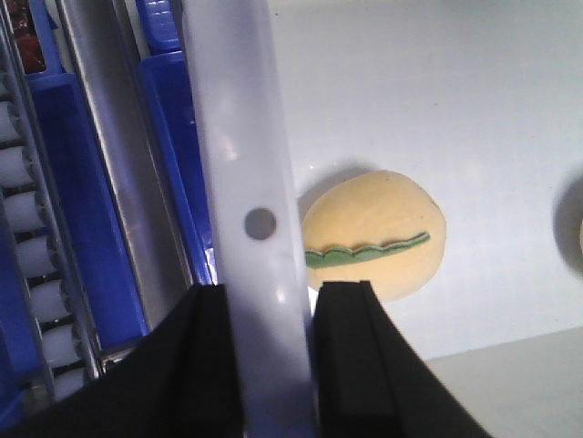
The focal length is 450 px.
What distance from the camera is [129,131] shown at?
0.303 meters

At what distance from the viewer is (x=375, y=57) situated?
317 mm

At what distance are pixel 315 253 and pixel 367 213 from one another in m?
0.039

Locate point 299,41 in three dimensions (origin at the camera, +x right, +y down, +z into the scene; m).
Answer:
(0.012, -0.105, 0.299)

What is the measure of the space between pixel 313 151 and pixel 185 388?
9.25 inches

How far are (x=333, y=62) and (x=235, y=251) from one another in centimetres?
25.2

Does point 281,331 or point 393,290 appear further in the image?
point 393,290

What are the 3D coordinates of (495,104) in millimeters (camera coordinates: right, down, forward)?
(158, -69, 332)

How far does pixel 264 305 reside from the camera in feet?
0.281

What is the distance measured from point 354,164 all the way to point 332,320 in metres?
0.230

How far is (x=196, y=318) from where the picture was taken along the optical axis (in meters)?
0.091

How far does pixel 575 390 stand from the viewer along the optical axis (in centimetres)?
25.5

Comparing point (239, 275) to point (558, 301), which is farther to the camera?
point (558, 301)

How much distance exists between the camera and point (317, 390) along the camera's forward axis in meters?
0.084

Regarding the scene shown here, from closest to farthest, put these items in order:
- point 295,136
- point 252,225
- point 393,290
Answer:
point 252,225 → point 393,290 → point 295,136

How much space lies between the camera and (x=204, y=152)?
0.286ft

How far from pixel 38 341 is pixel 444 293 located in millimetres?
287

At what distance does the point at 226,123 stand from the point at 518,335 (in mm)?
319

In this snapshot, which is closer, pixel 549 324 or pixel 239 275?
pixel 239 275

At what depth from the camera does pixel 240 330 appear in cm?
8.5

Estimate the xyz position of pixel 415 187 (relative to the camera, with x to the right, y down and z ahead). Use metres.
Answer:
(0.087, -0.007, 0.288)

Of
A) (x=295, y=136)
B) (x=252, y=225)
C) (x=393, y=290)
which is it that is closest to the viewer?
(x=252, y=225)

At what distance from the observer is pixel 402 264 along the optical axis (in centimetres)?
25.3
